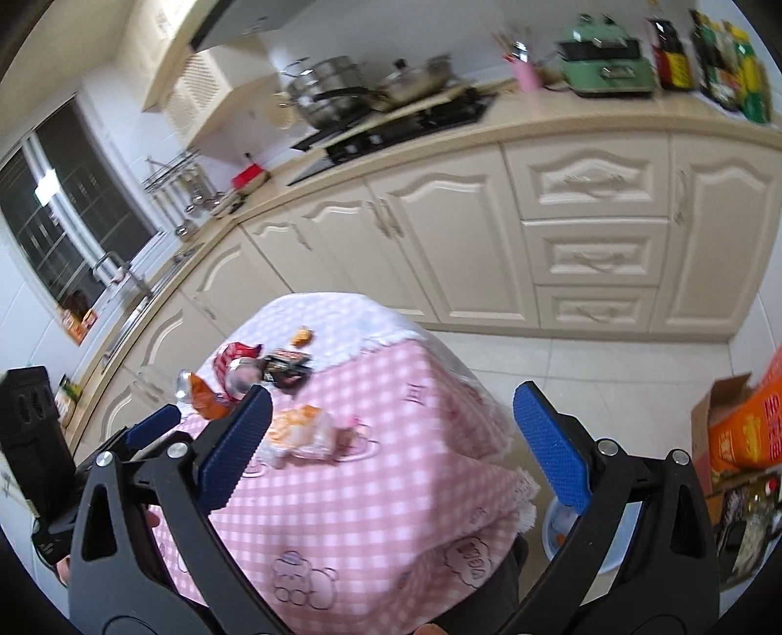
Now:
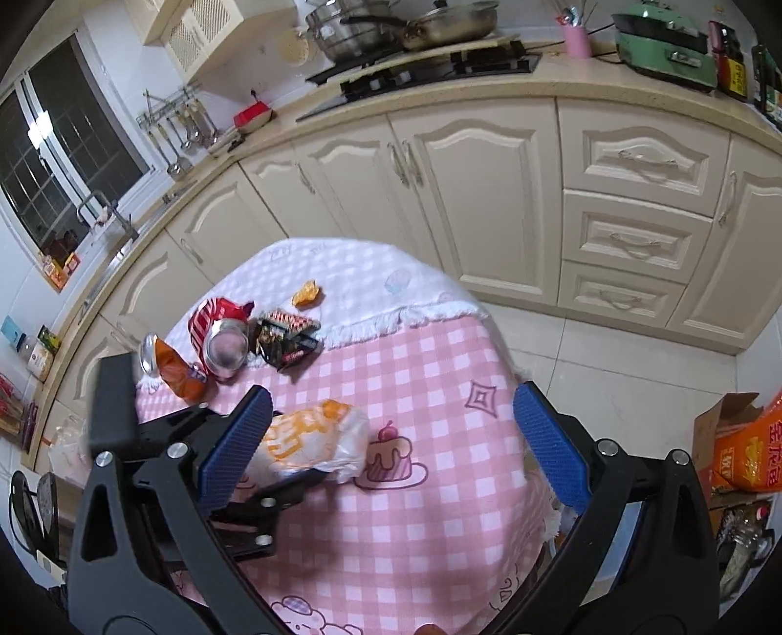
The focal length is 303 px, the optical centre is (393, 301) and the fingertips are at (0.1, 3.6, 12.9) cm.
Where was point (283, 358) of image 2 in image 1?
[285, 382]
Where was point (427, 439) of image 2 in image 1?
[380, 424]
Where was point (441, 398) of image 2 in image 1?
[389, 397]
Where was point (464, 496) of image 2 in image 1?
[403, 460]
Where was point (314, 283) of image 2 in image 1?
[306, 327]
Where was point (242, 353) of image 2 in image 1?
[256, 381]
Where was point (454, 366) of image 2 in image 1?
[398, 374]
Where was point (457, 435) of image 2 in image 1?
[398, 420]
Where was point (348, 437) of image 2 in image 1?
[320, 429]
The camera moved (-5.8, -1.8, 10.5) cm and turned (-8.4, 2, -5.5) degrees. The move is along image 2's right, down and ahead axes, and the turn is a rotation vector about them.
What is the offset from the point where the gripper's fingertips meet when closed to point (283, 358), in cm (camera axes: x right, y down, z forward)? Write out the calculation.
Same point in image 1: (285, 382)
Lens distortion: too large to triangulate
Depth by eye: about 26.9 cm
Right of the camera: about -10.4 cm
Down from the camera: about 5.5 cm
Offset = (right, down, depth) - fingertips = (-10.4, 5.5, 26.9) - (0.1, 3.6, 12.9) = (-10.5, 1.9, 14.0) cm
Would closing now pinch that exact spot? no
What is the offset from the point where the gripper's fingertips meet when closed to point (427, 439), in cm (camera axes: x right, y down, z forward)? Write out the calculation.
Same point in image 1: (380, 424)
Lens distortion: too large to triangulate
Depth by eye: about 19.4 cm
Right of the camera: about 2.4 cm
Down from the camera: about 9.6 cm
Offset = (right, down, depth) - fingertips = (2.4, 9.6, 19.4) - (0.1, 3.6, 12.9) = (2.3, 6.0, 6.5) cm
Would closing now pinch that exact spot? no
